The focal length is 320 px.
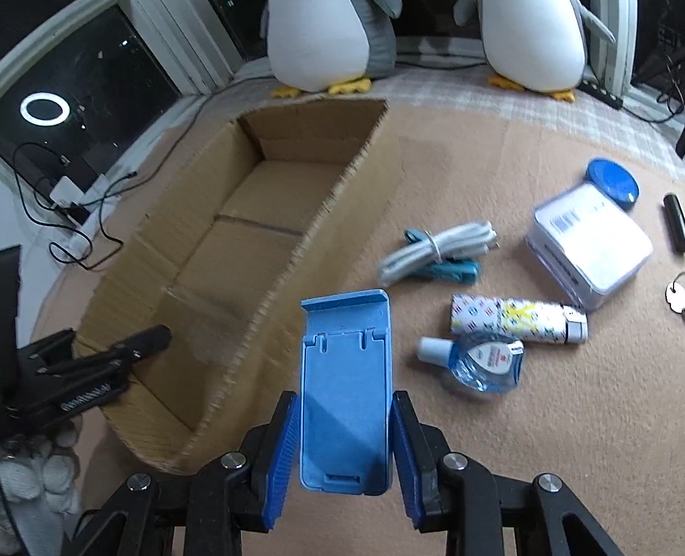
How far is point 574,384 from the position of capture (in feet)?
0.438

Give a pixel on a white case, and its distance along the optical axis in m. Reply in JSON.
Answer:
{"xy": [591, 248], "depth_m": 0.145}

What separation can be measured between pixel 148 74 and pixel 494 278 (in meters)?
0.731

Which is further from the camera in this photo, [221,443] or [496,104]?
[496,104]

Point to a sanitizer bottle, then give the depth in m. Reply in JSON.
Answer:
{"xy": [482, 365], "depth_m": 0.141}

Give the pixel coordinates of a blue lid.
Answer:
[612,184]

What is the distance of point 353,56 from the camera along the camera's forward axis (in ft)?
1.090

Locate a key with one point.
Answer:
(682, 300)

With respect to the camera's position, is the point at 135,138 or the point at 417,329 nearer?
the point at 417,329

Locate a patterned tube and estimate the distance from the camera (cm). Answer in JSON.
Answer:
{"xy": [513, 319], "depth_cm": 15.4}

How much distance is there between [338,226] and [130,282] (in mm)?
186

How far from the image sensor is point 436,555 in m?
0.109

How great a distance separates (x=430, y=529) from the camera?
57 mm

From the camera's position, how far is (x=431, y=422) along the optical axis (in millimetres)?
149

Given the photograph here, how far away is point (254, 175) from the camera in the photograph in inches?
11.96

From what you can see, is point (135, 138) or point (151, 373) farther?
point (135, 138)

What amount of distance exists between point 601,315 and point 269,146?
31.2 cm

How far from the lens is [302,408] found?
113mm

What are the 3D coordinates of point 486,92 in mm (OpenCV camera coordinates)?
(162, -219, 297)

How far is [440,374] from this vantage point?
0.529ft

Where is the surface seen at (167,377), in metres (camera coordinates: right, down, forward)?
(-0.134, 0.072, 0.209)

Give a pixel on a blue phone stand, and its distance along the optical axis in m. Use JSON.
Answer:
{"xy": [345, 368], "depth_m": 0.117}

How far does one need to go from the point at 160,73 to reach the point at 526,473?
0.830 metres
